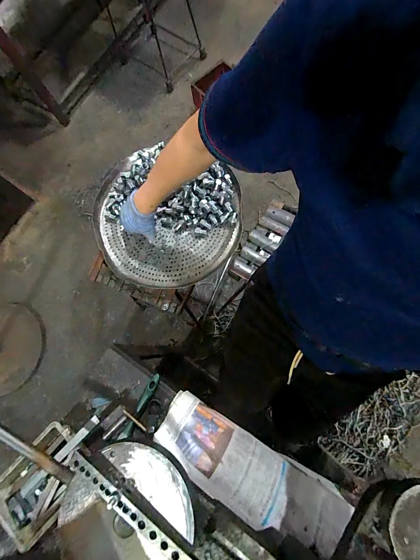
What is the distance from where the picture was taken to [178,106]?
1684 millimetres

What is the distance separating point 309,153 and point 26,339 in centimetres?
153.9

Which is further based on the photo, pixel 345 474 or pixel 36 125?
pixel 36 125

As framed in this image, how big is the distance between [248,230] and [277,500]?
1.898 ft

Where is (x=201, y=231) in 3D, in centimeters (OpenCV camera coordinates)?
(-2.3, -12.3, 65.5)

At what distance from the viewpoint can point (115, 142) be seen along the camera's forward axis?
5.157ft

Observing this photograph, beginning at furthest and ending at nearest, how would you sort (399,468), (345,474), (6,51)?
(6,51) > (399,468) > (345,474)

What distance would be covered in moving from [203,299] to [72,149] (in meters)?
1.258

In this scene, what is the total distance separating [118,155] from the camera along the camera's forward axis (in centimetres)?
162.5

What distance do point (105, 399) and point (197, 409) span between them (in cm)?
19.4

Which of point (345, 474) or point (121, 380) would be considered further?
point (345, 474)

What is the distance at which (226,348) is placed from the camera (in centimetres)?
56.3

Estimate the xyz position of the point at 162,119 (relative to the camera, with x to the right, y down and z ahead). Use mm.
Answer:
(-300, -1005, 1625)

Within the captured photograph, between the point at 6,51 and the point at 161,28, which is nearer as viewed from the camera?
the point at 6,51

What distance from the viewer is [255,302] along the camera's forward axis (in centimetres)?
54.4

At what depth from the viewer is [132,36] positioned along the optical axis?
174.1 cm

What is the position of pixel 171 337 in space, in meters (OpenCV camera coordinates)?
(-0.184, 0.274, 1.243)

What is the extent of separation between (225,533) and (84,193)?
1.626 m

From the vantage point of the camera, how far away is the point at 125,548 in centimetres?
34.4

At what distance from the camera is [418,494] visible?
303mm

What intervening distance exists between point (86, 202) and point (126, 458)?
145.5 cm

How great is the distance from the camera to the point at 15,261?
4.792 feet

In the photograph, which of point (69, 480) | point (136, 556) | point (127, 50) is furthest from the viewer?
point (127, 50)
